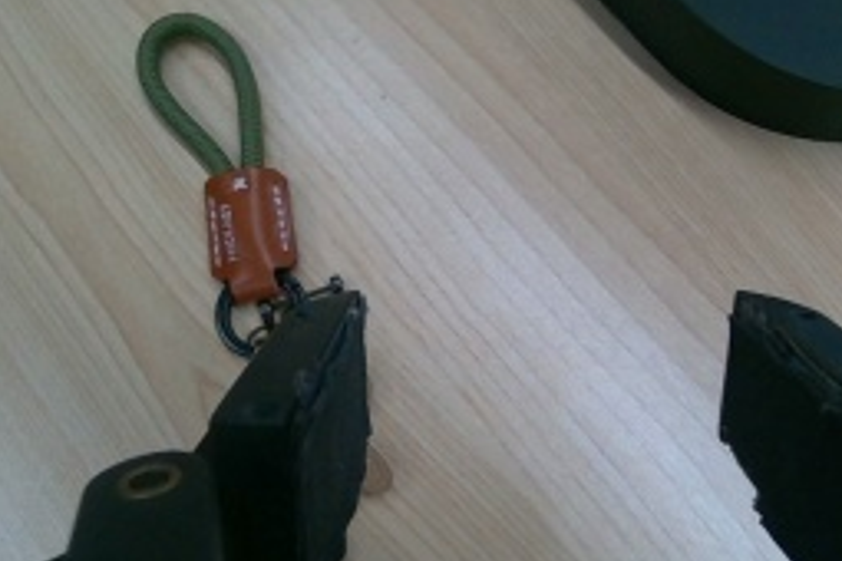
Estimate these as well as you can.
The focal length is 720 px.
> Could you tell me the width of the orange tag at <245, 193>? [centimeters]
2.5 centimeters.
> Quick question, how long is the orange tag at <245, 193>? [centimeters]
4.0 centimeters.
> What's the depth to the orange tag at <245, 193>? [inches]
8.4 inches.
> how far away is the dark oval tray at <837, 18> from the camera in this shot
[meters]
0.246 meters.
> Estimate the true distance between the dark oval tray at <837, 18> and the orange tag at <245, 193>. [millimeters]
206 millimeters.
